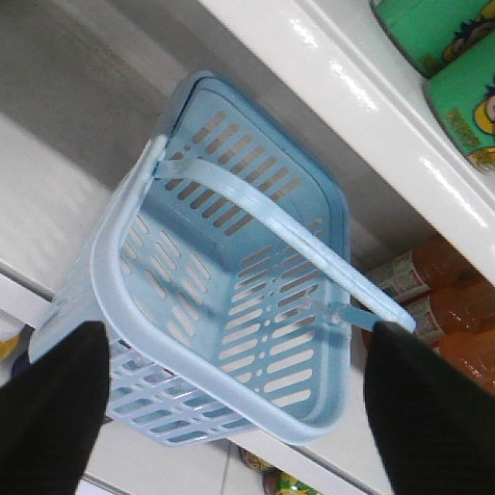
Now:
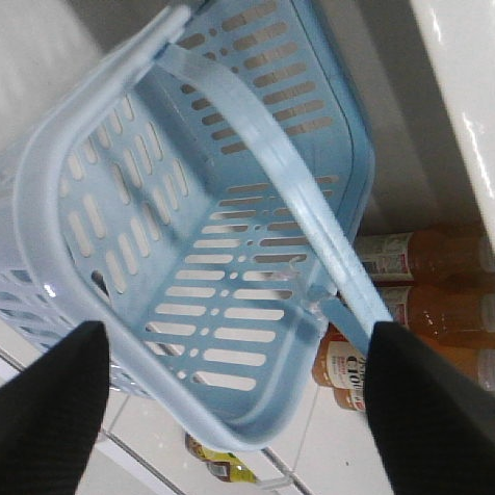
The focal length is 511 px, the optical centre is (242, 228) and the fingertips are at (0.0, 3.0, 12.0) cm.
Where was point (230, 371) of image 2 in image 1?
[289, 392]
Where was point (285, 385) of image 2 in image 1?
[333, 382]
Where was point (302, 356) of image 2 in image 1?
[339, 358]
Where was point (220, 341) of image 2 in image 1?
[273, 374]
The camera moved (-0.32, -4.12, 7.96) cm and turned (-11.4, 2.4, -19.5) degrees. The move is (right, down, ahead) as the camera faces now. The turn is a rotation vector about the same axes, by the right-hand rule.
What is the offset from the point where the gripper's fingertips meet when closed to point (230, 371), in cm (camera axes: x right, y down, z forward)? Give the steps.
Match in image 1: (289, 392)
Lens distortion: small
With the camera's turn undone = (289, 392) rotated by (11.4, -2.4, 19.5) degrees = (228, 289)
Shift in y = 289 - 371 = -82 px
Pixels from centre = 289 - 228 = 61 px
Depth = (focal length * move down - pixels from centre * move ahead) / shift = (511 * (-4.12) - 61 * 7.96) / (-82) = (-2105.32 - 485.56) / (-82) = -2590.88 / (-82) = 31.6 cm
Right of the camera = (x - centre x) * depth / focal length = (230 - 242) * 31.6 / 511 = -0.7 cm
Down from the camera = (y - centre y) * depth / focal length = (371 - 228) * 31.6 / 511 = 8.8 cm
From the fingertips = (right, down, depth) - fingertips = (-0.7, 8.8, 31.6) - (0.0, 3.0, 12.0) = (-0.7, 5.8, 19.6) cm
If I closed now, would that point be between the fingertips? no
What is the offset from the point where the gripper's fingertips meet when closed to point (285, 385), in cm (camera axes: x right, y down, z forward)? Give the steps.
Match in image 1: (333, 382)
Lens distortion: small
With the camera's turn undone = (333, 382) rotated by (11.4, -2.4, 19.5) degrees = (271, 294)
Shift in y = 294 - 385 = -91 px
Pixels from centre = 294 - 228 = 66 px
Depth = (focal length * move down - pixels from centre * move ahead) / shift = (511 * (-4.12) - 66 * 7.96) / (-91) = (-2105.32 - 525.36) / (-91) = -2630.68 / (-91) = 28.9 cm
Right of the camera = (x - centre x) * depth / focal length = (285 - 242) * 28.9 / 511 = 2.4 cm
Down from the camera = (y - centre y) * depth / focal length = (385 - 228) * 28.9 / 511 = 8.9 cm
From the fingertips = (right, down, depth) - fingertips = (2.4, 8.9, 28.9) - (0.0, 3.0, 12.0) = (2.4, 5.9, 16.9) cm
If I closed now, would that point be between the fingertips? no
